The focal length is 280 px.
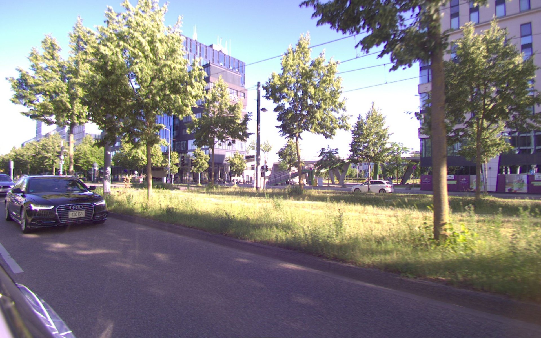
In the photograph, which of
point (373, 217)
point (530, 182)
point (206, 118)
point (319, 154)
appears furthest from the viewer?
point (319, 154)

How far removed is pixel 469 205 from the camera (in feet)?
39.4

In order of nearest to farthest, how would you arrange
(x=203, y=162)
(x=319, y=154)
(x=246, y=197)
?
(x=246, y=197), (x=203, y=162), (x=319, y=154)

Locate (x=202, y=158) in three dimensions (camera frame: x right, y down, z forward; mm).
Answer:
(-10271, -1509, 45435)

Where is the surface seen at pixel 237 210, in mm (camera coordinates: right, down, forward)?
(-978, 1395, 9436)

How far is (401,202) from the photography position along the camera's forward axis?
13.9 m

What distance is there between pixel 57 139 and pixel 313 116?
66.8 m

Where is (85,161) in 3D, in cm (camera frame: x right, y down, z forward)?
(-4920, -179, 7639)

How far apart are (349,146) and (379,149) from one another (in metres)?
3.12

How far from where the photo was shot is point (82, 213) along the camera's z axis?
8198mm

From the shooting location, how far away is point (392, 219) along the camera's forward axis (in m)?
8.45

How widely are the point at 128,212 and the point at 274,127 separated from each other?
14.5 metres

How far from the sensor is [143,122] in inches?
418

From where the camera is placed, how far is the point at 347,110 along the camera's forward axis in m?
20.8

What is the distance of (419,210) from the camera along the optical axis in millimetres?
10128

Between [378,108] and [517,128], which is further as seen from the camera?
[517,128]

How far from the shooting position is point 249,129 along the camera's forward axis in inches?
1051

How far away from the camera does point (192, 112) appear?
12.5 meters

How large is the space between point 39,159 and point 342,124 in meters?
78.0

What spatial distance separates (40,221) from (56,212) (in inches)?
17.6

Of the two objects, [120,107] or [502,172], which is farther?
[502,172]

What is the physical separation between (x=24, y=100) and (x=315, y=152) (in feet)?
135

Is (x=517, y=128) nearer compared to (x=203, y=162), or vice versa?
(x=517, y=128)
